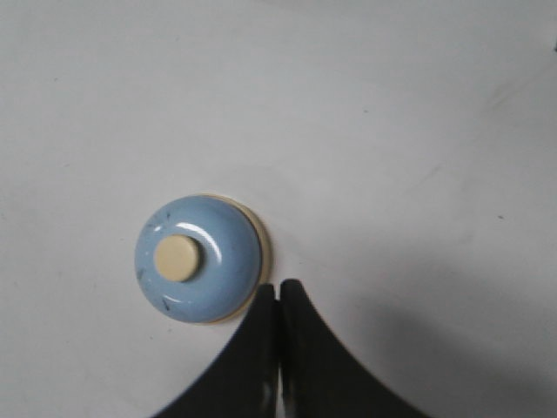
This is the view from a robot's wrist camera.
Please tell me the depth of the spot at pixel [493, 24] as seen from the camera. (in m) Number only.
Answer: 0.22
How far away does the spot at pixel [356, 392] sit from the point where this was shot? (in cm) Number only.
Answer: 7
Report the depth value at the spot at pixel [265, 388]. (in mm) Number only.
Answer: 68
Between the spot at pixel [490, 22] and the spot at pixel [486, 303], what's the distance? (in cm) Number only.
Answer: 14
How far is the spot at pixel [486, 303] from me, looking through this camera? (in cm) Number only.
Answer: 21
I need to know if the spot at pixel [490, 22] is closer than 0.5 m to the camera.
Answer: Yes
